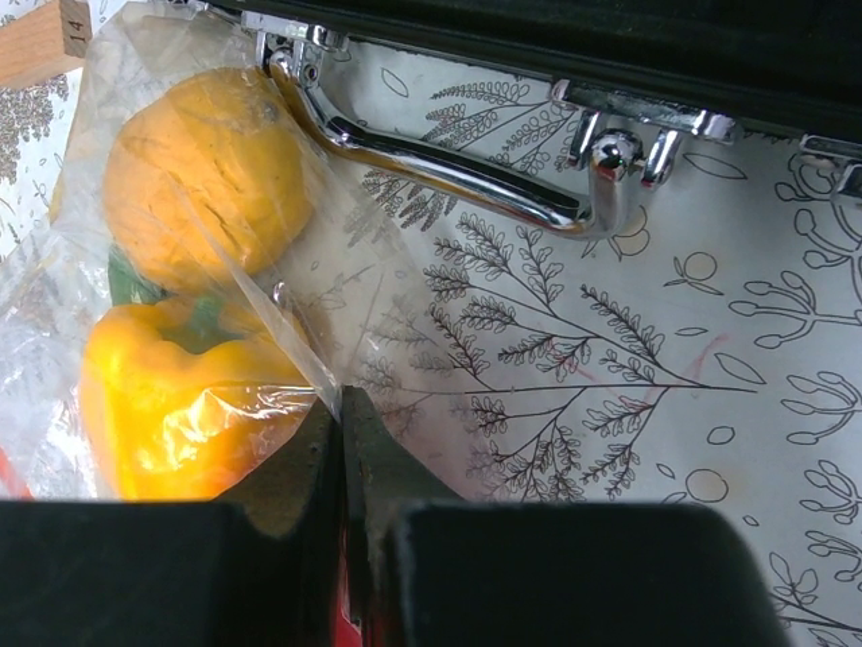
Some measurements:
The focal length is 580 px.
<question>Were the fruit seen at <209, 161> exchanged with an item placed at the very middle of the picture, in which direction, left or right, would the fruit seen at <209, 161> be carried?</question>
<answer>Right</answer>
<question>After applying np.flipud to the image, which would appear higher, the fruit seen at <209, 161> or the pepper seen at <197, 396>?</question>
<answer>The pepper</answer>
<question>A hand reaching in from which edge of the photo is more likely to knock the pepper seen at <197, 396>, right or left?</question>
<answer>Left</answer>
